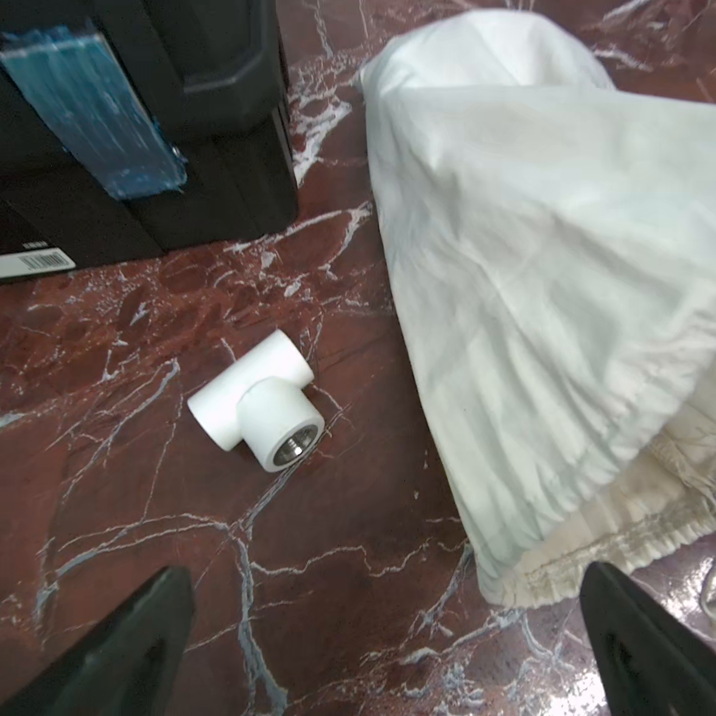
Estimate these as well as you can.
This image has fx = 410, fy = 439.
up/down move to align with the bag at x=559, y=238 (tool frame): Up 0.060 meters
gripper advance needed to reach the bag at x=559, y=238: 0.064 meters
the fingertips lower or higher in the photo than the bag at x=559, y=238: Lower
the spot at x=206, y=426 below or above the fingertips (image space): Above
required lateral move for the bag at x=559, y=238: Right
